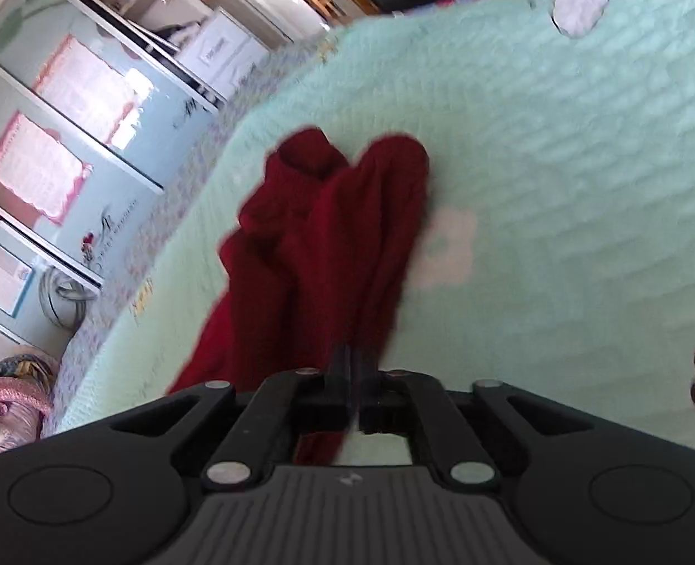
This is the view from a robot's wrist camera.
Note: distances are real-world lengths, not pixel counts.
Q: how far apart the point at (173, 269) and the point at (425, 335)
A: Approximately 19.2 in
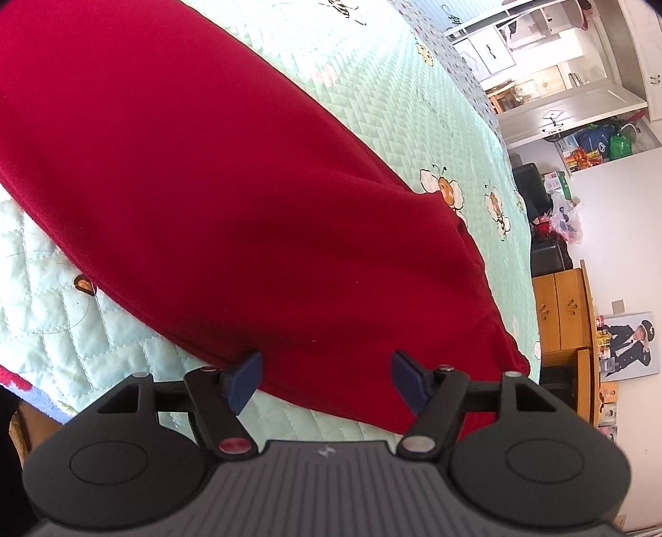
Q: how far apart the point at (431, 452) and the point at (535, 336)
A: Approximately 29.7 in
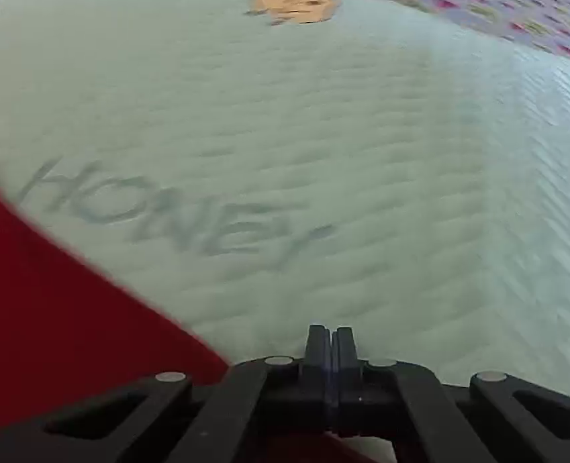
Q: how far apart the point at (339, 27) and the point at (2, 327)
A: Approximately 13.0 in
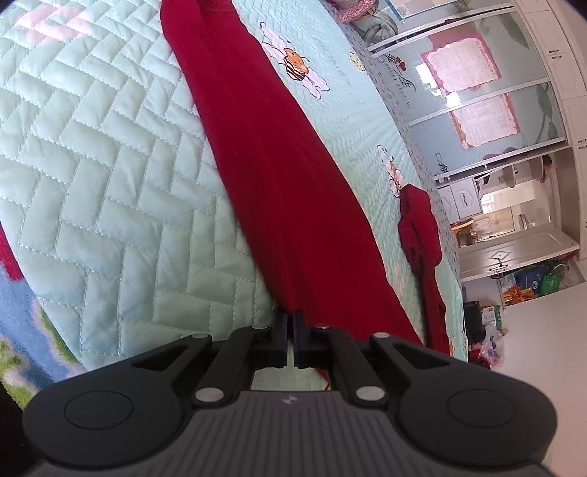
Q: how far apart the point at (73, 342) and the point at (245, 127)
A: Approximately 5.8 in
